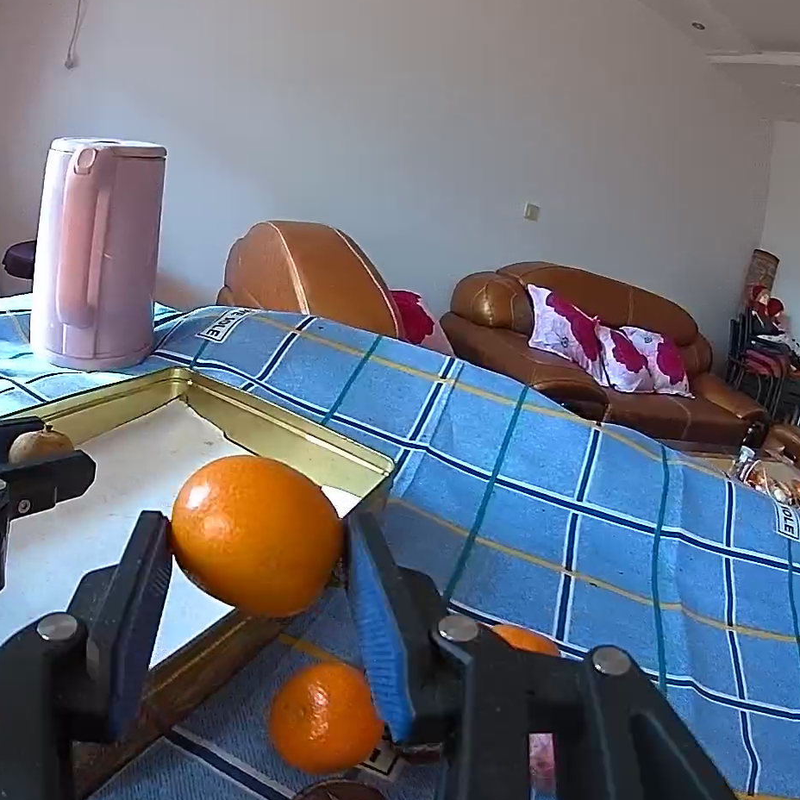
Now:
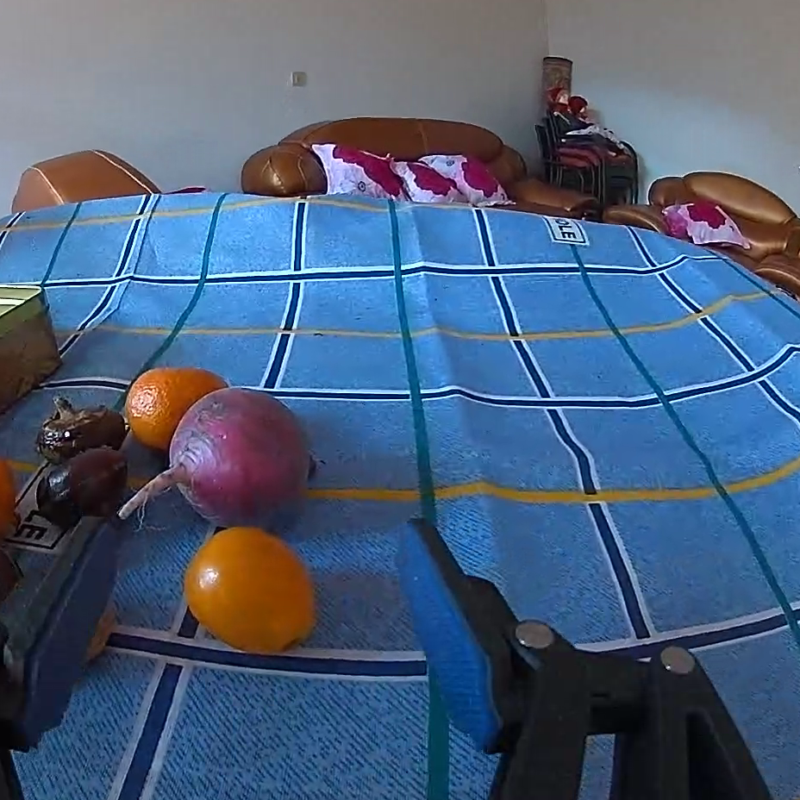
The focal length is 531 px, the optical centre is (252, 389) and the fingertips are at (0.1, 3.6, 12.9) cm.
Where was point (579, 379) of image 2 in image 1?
[765, 684]
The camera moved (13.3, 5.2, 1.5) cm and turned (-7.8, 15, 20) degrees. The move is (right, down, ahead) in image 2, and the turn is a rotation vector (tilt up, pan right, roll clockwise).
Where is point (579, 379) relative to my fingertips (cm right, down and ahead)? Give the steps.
Match in image 1: (765, 684)
Lens distortion: too large to triangulate
Depth by eye ≈ 26.8 cm
Right of the camera ≈ 19.1 cm
Down from the camera ≈ -0.6 cm
From the fingertips = (right, down, depth) − fingertips = (19.1, -0.6, 26.8) − (0.1, 3.6, 12.9) = (19.0, -4.2, 13.9) cm
Between the fingers? no
